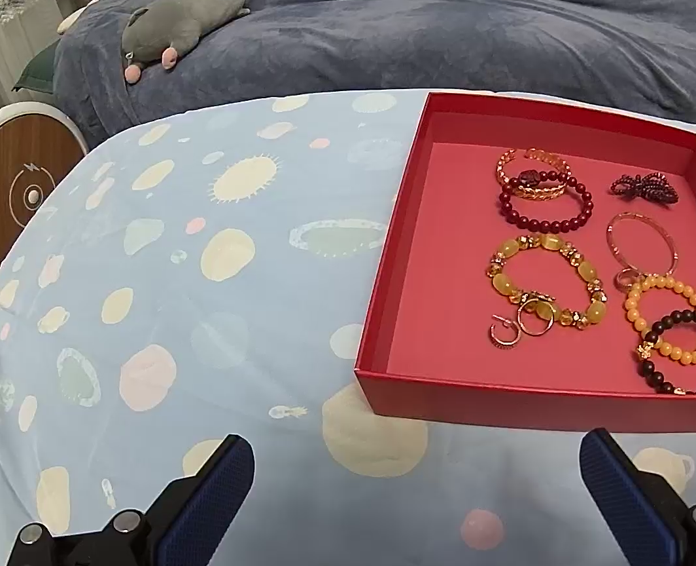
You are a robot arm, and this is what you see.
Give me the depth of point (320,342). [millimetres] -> I'd estimate 224 millimetres.
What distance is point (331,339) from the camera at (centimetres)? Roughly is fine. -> About 22 centimetres.
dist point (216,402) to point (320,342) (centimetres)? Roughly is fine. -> Roughly 7 centimetres in a straight line.
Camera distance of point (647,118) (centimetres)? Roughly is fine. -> 33 centimetres, roughly.
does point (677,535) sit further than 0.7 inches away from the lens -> yes
